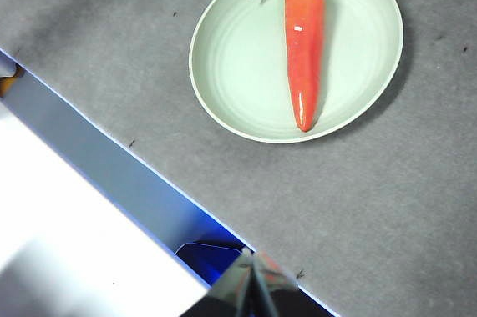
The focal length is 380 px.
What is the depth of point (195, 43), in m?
0.382
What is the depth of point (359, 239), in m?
0.315
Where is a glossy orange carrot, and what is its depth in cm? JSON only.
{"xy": [305, 4], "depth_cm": 34.1}
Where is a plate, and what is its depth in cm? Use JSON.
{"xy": [238, 58], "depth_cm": 38.9}
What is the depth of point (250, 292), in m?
0.114
